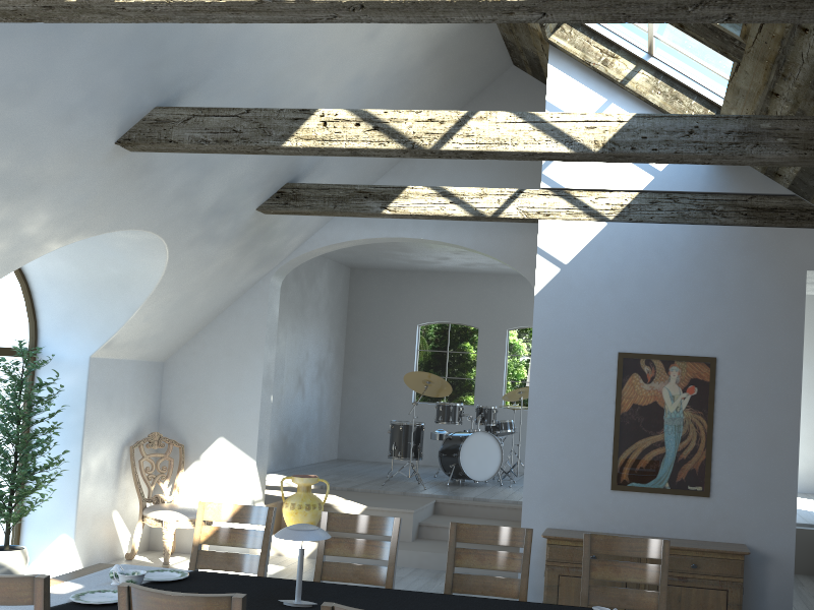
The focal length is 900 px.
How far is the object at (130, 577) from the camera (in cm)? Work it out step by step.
Edge pixels: (111, 576), (144, 576)
Real span: about 15.4 cm
Span in the image = 144 - 111 = 33 px
Depth = focal length * real span / span in the image = 900 * 15.4 / 33 = 420.0 cm
